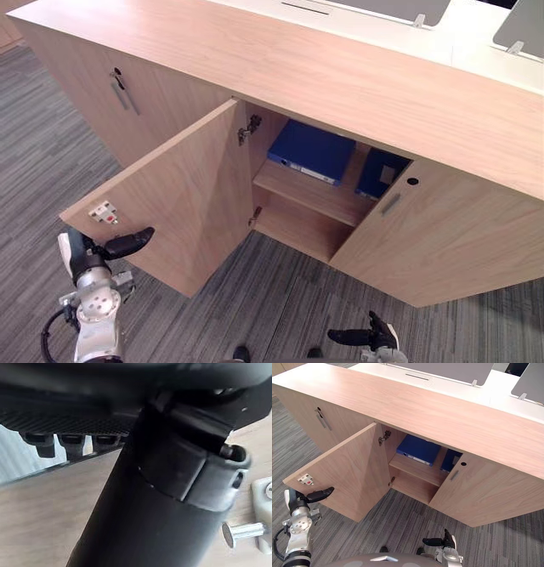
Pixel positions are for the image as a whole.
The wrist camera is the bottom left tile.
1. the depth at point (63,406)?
The camera is separated from point (63,406) by 0.055 metres.
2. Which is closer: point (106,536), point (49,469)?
In the comparison between point (106,536) and point (49,469), the closer to the camera is point (106,536).
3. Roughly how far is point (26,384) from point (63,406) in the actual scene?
The distance separating point (26,384) and point (63,406) is roughly 0.010 metres.
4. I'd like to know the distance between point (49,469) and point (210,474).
A string stretched from point (49,469) to point (210,474) would measure 0.082 metres.
